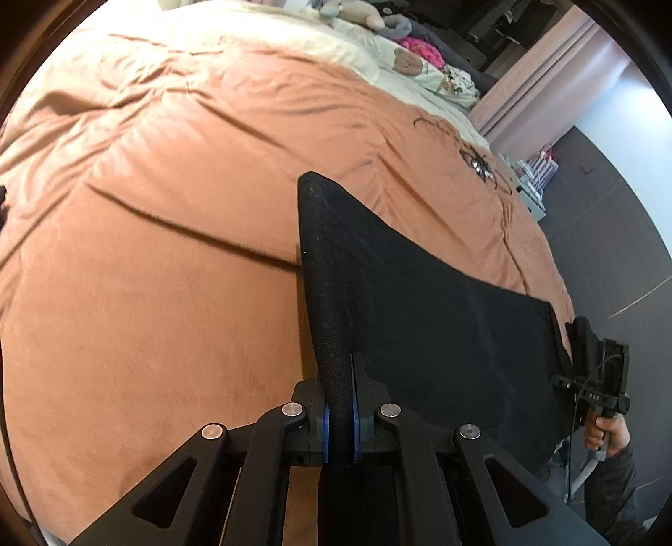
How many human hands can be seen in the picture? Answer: One hand is visible, over on the right side.
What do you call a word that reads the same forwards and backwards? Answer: A palindrome.
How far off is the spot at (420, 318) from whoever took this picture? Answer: Roughly 205 mm.
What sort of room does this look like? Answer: It looks like a bedroom, with a large bed taking up most of the view.
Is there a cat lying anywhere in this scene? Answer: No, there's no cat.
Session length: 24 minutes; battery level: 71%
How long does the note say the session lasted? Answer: The session lasted 24 minutes.
